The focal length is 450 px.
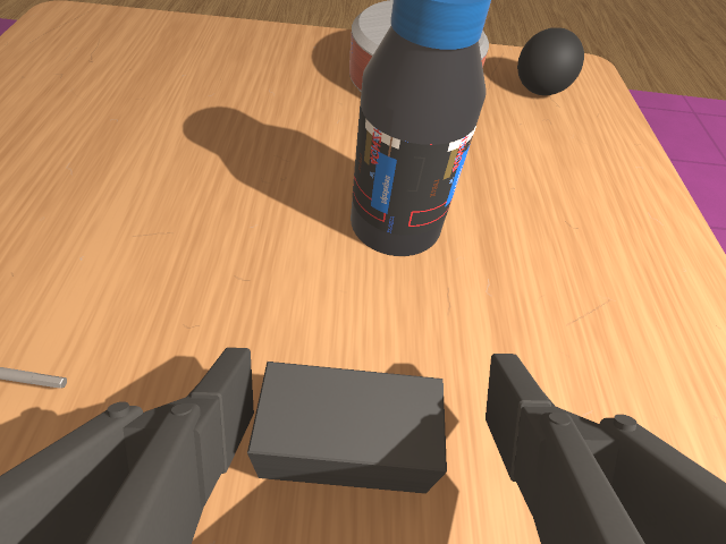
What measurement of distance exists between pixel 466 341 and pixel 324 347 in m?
0.058

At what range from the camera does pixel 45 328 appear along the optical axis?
170 mm

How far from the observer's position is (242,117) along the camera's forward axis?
0.260m

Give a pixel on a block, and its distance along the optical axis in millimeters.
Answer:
(349,428), 126 millimeters

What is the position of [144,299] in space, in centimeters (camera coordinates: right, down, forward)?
(-8.9, 1.1, 18.1)

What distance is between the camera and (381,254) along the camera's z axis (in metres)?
0.206

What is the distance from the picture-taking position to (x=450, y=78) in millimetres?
143

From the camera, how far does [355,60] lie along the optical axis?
0.888 feet

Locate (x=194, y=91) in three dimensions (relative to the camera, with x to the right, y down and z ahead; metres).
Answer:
(-0.103, -0.110, 0.271)

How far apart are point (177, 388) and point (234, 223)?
3.21 inches

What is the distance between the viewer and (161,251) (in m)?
0.197

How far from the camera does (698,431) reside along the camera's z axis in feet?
0.548

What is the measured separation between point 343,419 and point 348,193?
0.131 m

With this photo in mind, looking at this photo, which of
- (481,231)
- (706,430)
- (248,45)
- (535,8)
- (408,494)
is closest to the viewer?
(408,494)

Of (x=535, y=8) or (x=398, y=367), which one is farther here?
(x=535, y=8)

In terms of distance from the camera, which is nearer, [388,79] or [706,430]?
[388,79]

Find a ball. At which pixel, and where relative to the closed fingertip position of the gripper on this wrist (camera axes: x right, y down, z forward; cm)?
(550, 61), offset (11.2, -16.5, 12.7)

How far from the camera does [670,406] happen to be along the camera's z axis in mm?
172

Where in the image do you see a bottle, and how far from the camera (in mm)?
(416, 122), 150 mm

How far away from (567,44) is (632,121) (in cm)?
6.9
